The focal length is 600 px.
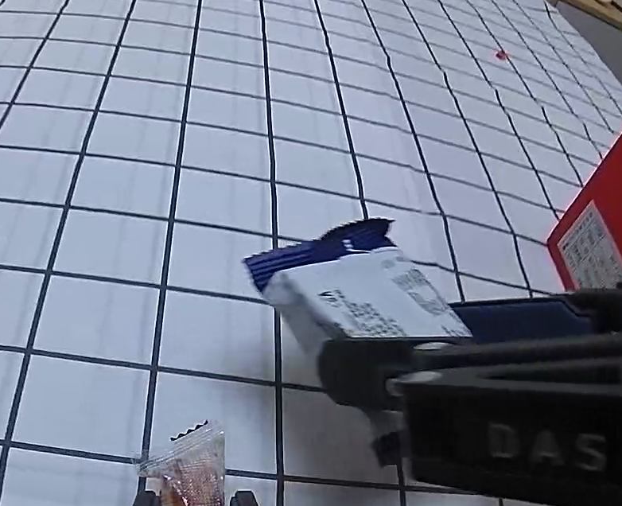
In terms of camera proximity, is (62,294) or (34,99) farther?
(34,99)

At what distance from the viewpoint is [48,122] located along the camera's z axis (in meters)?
0.286

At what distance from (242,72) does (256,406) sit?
9.04 inches

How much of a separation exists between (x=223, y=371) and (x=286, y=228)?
85 millimetres

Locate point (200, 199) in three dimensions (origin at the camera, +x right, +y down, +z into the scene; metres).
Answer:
(-0.051, -0.026, 0.276)

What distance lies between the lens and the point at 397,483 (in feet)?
0.689

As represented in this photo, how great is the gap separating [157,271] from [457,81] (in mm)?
316

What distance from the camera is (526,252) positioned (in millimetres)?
331

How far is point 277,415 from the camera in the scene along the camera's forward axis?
0.213 meters

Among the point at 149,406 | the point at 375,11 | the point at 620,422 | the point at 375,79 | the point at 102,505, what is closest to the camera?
the point at 620,422

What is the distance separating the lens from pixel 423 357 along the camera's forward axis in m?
0.131

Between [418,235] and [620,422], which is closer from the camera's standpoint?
[620,422]

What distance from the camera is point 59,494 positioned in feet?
0.551

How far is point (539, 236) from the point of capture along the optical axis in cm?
34.6

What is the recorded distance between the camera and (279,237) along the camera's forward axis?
10.81 inches

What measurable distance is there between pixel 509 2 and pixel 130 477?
2.310 feet

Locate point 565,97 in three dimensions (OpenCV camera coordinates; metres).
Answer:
(0.243, -0.153, 0.518)

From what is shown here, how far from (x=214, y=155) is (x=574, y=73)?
461 mm

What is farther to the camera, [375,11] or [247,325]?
[375,11]

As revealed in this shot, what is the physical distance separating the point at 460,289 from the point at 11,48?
29.7cm

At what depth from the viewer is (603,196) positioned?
29.6 centimetres

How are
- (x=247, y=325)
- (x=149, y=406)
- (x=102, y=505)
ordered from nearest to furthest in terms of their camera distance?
(x=102, y=505) → (x=149, y=406) → (x=247, y=325)

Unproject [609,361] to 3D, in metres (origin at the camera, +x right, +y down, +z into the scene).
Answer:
(0.054, 0.016, 0.096)
